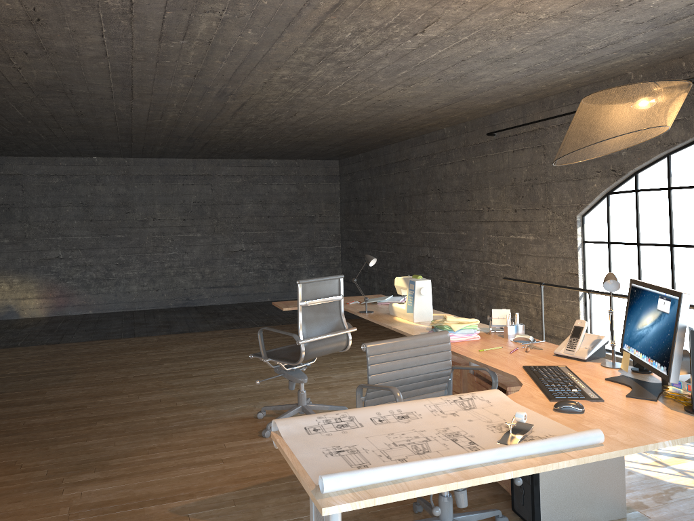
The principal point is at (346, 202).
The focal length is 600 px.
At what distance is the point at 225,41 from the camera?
3.69 m

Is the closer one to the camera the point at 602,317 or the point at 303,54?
the point at 303,54

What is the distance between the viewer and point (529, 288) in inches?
237

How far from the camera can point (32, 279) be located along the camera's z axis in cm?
966

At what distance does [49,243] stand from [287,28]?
7.91 metres

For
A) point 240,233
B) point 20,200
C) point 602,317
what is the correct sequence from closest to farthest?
point 20,200, point 240,233, point 602,317

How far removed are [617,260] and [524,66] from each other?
1924cm

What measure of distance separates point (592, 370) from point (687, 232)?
68.9 ft

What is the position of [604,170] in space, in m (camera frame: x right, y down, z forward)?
(2.17, -0.27, 5.05)

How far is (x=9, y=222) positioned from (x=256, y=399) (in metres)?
6.87

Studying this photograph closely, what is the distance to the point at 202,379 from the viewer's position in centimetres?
532

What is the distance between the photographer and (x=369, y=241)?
33.0 ft

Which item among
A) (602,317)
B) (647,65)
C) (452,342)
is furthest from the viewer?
(602,317)

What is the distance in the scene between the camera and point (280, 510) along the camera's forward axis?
290 cm

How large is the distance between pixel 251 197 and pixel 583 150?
8804 mm

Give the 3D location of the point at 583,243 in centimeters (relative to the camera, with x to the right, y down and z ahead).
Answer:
(212, 37, 536)

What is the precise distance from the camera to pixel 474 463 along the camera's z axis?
1.60 m

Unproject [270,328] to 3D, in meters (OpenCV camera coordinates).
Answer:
(-0.50, 0.84, 3.96)

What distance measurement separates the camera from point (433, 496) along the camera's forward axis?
3.00 metres

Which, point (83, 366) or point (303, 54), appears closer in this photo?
point (303, 54)

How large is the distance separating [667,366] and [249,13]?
8.37ft

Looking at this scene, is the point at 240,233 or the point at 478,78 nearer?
the point at 478,78

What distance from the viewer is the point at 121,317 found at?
9.41 metres
